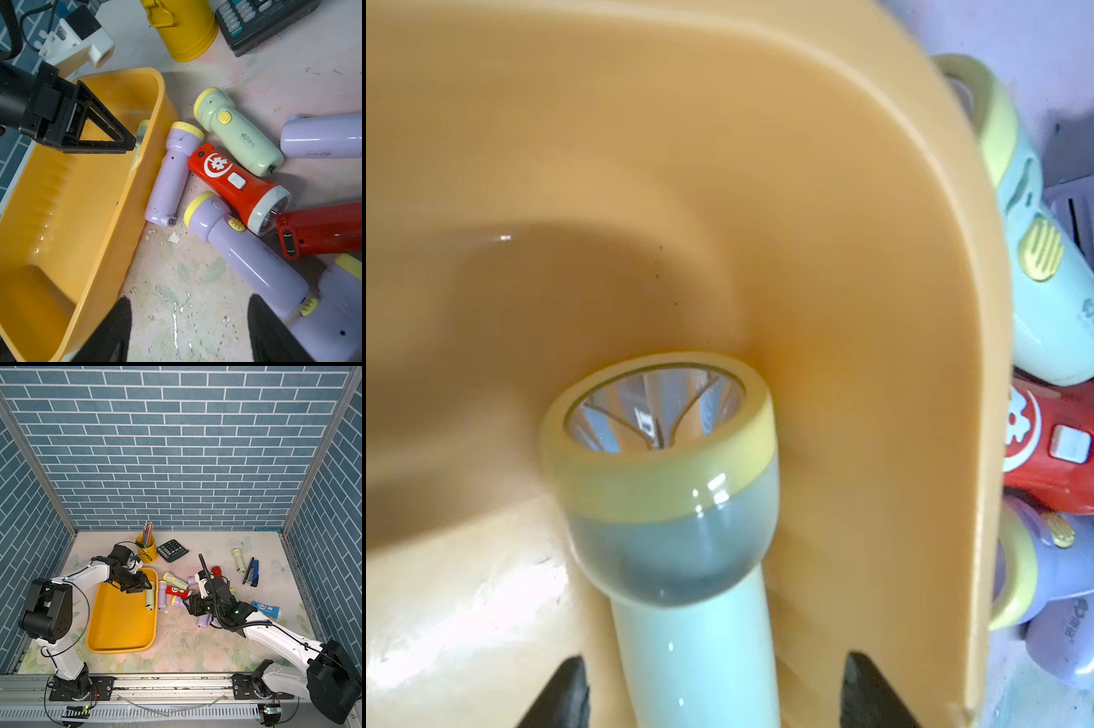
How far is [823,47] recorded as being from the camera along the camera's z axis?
62 millimetres

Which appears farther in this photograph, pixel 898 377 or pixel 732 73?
pixel 898 377

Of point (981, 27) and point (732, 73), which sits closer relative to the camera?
point (732, 73)

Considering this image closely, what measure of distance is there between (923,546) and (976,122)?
83 millimetres

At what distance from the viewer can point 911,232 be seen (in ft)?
0.262

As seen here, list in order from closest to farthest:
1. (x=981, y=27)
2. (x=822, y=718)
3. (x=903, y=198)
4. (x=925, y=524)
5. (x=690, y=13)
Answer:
(x=690, y=13) → (x=903, y=198) → (x=925, y=524) → (x=822, y=718) → (x=981, y=27)

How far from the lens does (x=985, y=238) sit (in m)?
0.076

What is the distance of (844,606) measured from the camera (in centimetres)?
12.2

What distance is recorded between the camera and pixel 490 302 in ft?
0.342

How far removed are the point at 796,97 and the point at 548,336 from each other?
68 mm

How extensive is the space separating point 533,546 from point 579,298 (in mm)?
55

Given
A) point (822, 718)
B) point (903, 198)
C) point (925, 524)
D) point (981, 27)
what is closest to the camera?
point (903, 198)

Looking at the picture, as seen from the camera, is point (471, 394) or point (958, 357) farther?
point (471, 394)

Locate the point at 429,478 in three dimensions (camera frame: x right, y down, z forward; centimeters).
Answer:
(-6.2, 2.2, 10.6)

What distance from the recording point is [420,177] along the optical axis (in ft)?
0.297

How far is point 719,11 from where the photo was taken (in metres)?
0.057

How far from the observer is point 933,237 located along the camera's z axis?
0.256 ft

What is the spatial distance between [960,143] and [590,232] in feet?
0.232

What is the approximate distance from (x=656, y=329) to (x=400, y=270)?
0.052 m

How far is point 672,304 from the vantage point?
0.123 metres

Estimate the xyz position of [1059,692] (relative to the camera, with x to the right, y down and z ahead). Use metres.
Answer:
(0.211, 0.197, 0.344)

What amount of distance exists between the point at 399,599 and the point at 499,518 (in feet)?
0.078

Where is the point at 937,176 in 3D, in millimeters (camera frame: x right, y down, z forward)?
(28, -24, 72)
